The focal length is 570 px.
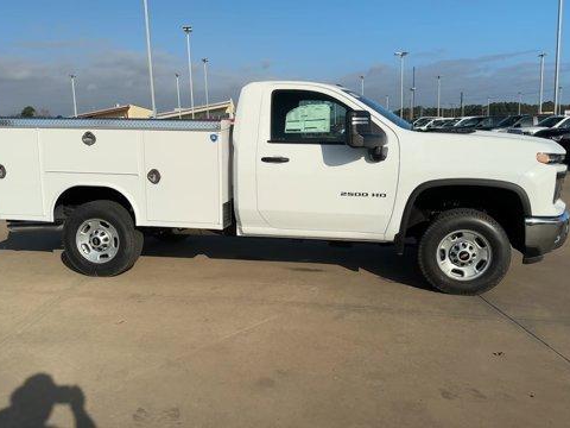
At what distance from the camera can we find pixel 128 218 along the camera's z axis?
610 centimetres

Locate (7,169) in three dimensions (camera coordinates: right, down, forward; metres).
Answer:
(-2.96, -0.47, 6.13)

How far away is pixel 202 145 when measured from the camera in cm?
573

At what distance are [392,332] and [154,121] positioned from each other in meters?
3.09

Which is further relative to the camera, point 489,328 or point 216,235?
point 216,235

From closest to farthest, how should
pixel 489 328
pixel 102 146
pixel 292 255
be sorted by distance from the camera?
pixel 489 328, pixel 102 146, pixel 292 255

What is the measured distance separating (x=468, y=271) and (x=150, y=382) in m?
3.26

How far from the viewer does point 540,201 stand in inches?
209

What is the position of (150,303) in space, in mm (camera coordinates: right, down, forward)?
(-1256, 835, 5352)

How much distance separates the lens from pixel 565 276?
625cm

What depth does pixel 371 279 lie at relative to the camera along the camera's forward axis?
6115mm

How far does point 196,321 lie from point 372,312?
1.55 meters

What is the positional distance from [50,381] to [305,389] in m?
1.70

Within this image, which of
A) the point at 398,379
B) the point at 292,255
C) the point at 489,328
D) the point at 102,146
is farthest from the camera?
the point at 292,255

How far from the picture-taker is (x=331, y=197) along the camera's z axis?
556cm

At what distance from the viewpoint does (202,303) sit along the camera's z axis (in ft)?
17.5

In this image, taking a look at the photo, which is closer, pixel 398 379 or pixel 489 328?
pixel 398 379

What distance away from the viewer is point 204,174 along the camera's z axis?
18.9ft

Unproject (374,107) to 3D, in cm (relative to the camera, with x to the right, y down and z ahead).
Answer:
(89, -105, 567)

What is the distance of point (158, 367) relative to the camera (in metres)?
4.01

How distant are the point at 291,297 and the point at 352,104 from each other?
195 centimetres

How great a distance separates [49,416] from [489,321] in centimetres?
350

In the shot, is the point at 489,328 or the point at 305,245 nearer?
the point at 489,328
